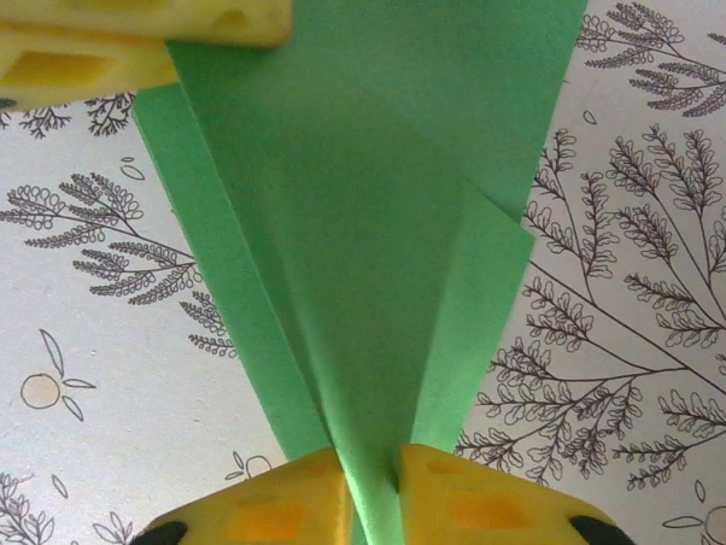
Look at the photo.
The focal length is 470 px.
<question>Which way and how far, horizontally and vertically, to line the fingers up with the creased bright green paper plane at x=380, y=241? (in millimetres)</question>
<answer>Right 1 mm, up 40 mm</answer>
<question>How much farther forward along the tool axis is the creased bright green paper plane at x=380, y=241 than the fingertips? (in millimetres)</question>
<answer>20 mm</answer>
